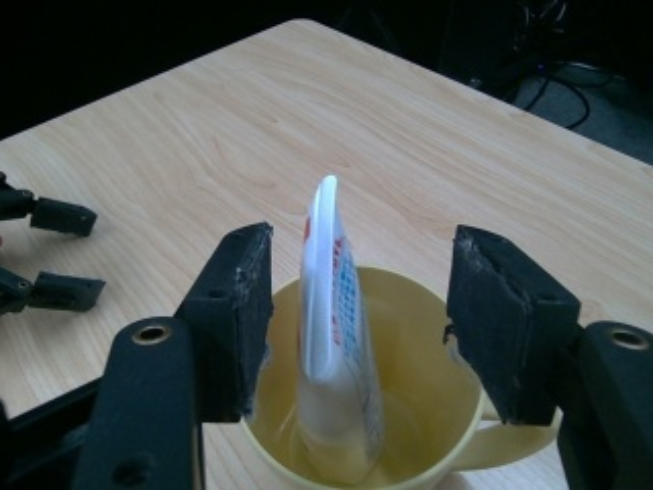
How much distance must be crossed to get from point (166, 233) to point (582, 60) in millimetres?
1839

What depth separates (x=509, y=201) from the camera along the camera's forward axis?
341 millimetres

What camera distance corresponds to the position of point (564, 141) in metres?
0.384

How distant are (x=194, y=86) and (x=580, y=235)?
0.398 meters

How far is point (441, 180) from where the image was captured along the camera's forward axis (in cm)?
36.0

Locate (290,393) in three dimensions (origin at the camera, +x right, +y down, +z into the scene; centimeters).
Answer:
(-1.7, 7.1, 21.2)

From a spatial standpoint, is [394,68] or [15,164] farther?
[394,68]

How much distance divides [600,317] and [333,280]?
228 mm

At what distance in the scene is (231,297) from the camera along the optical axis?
0.075 metres

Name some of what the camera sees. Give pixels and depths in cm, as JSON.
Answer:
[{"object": "yellow mug", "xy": [411, 433], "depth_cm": 22.2}, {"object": "white toothpaste tube", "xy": [333, 307], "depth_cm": 11.4}]

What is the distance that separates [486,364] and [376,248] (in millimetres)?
229

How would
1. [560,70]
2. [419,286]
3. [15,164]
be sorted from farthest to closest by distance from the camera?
[560,70] → [15,164] → [419,286]

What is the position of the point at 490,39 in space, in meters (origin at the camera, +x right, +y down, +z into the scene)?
(0.494, -0.617, 1.328)

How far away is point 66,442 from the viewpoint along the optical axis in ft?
0.207

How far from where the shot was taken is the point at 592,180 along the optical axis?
0.350 metres

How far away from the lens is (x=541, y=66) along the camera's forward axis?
5.212 feet

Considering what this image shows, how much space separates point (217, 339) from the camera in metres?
0.075

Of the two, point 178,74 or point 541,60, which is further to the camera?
point 541,60
